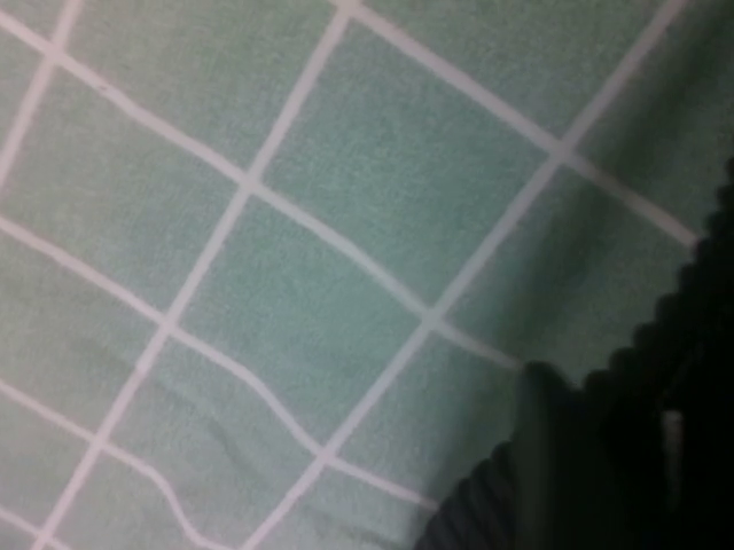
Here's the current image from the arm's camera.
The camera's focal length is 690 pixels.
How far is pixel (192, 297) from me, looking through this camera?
16.7 centimetres
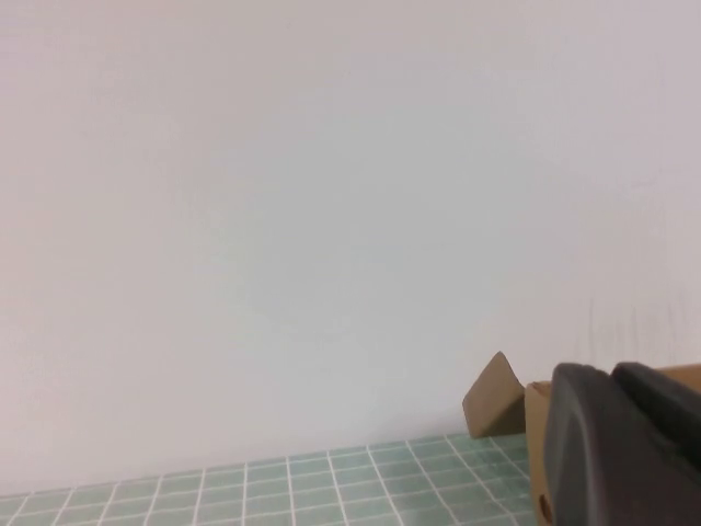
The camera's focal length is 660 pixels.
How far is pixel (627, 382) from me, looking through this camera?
10.2 centimetres
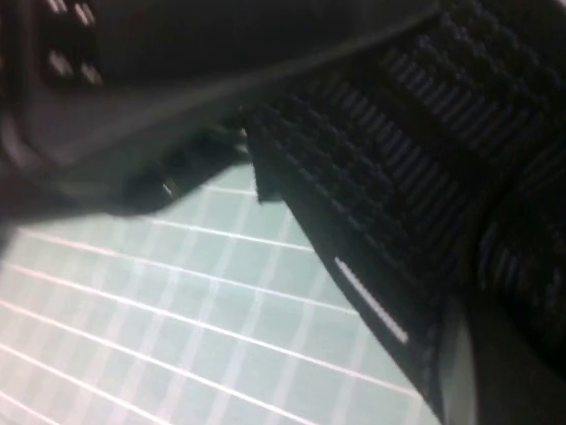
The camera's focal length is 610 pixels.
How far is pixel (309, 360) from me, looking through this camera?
45.0 centimetres
